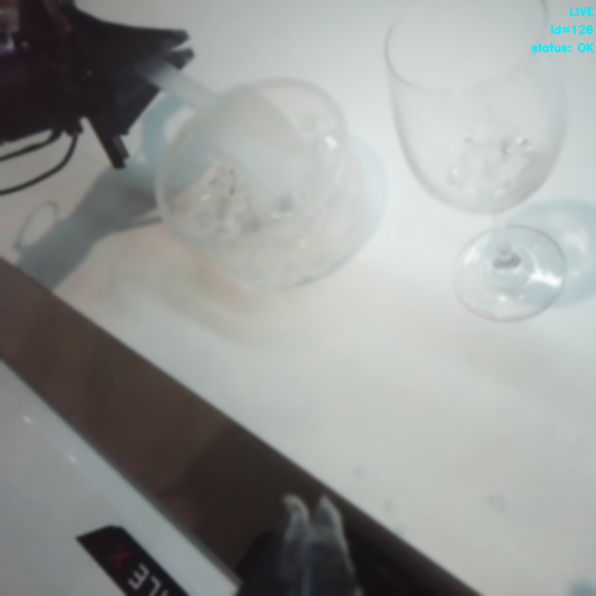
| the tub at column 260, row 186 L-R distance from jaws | 0.08 m left |
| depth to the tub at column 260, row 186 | 0.46 m |
